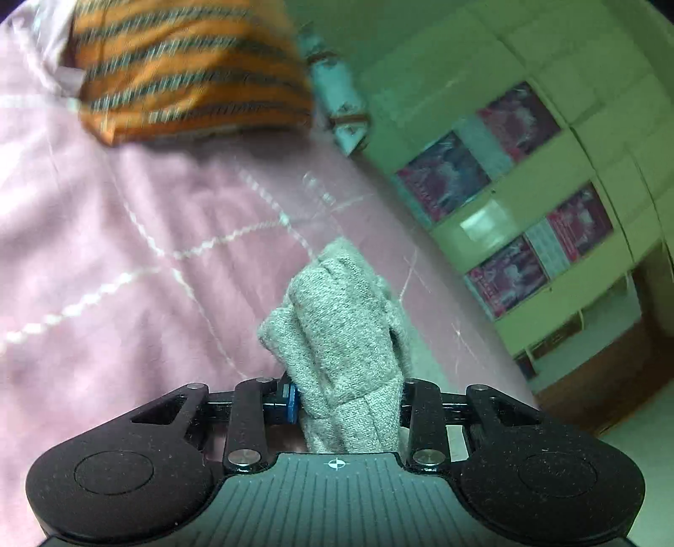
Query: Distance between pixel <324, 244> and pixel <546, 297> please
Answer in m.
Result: About 2.036 meters
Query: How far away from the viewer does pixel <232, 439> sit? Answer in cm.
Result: About 6.7 centimeters
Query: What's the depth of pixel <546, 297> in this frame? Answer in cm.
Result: About 176.8 centimeters
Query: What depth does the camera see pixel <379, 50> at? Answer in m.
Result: About 1.348 meters
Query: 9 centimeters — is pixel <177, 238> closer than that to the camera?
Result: Nope
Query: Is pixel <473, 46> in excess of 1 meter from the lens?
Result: Yep
